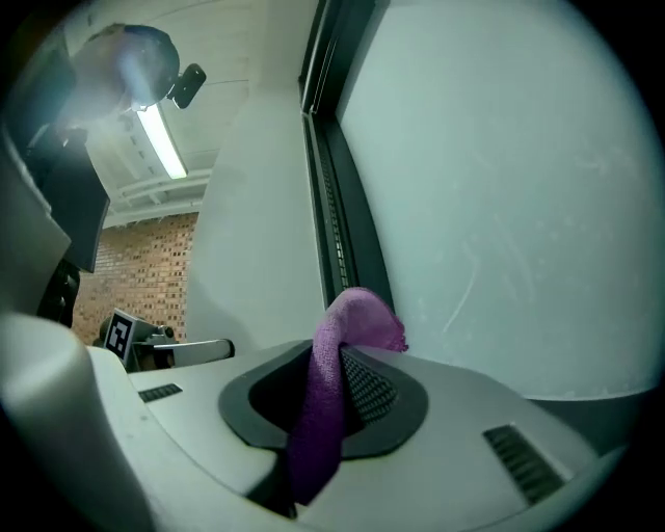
closest to lens, pixel (380, 121) or pixel (251, 190) = pixel (380, 121)
pixel (431, 257) vs pixel (270, 192) closest = pixel (431, 257)
pixel (232, 144) camera depth (centimetres) = 40.4
